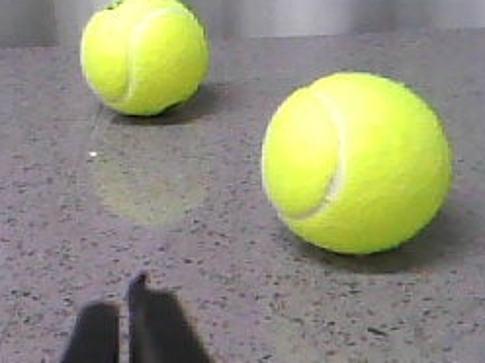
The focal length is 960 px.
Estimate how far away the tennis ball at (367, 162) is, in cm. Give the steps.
Actual size ≈ 6.5 cm
Edges: (263, 162), (450, 162)
Size in the image = 450 − 263 = 187 px
Depth = focal length × actual size ÷ size in the image = 960 × 6.5 ÷ 187 = 33.4 cm
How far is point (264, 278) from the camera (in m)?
0.346
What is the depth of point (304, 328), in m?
0.313
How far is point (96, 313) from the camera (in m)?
0.107
